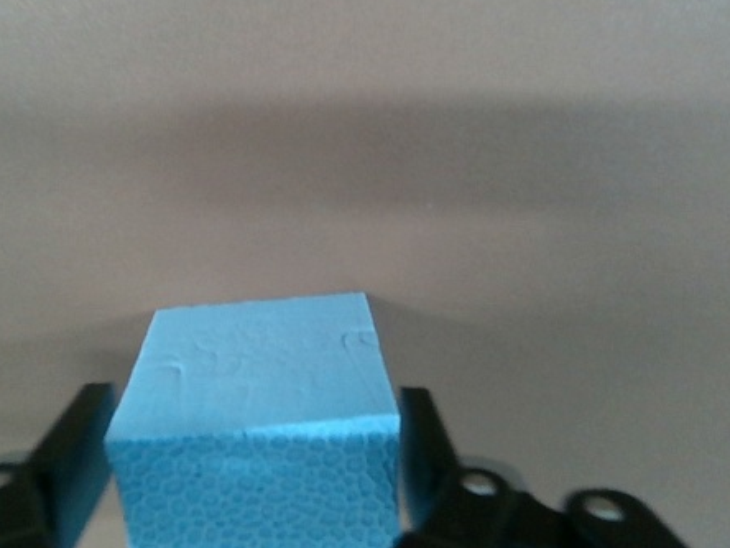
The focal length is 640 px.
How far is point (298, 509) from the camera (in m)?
0.131
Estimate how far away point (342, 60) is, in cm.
16.5
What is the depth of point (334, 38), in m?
0.164
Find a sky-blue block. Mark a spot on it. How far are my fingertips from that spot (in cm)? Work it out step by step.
Where the fingertips would meet: pixel (261, 413), depth ≈ 16.4 cm
Sky-blue block: pixel (254, 433), depth ≈ 12.7 cm
Forward = object depth - fingertip depth = 12.7 - 16.4 = -3.7 cm
Right of the fingertips ≈ 0.1 cm
Down from the fingertips ≈ -1.0 cm
Total distance = √(forward² + right² + down²) = √((-3.7)² + 0.1² + (-1.0)²) = 3.8 cm
